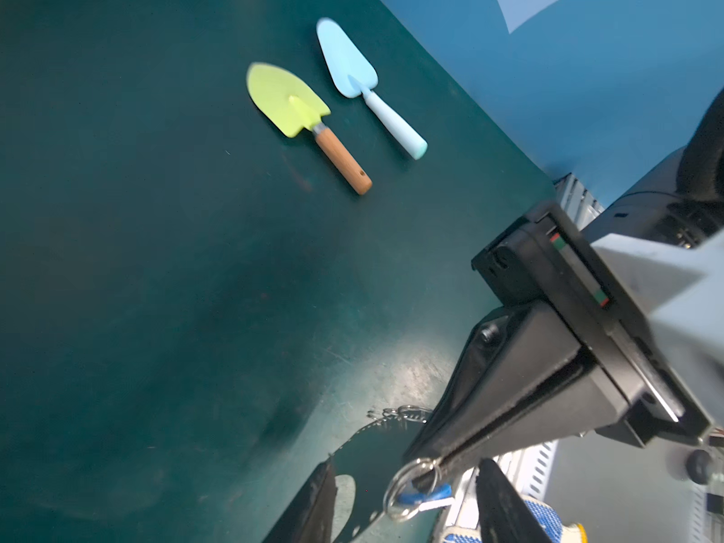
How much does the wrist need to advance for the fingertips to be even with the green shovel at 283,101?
around 36.5 centimeters

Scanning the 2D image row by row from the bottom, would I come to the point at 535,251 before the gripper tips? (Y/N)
N

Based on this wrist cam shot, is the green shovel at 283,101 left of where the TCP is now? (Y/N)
Y

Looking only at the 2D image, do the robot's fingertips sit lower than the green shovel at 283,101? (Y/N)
Y

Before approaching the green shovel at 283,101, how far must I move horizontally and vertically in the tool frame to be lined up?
14.1 centimeters left; 12.4 centimeters up

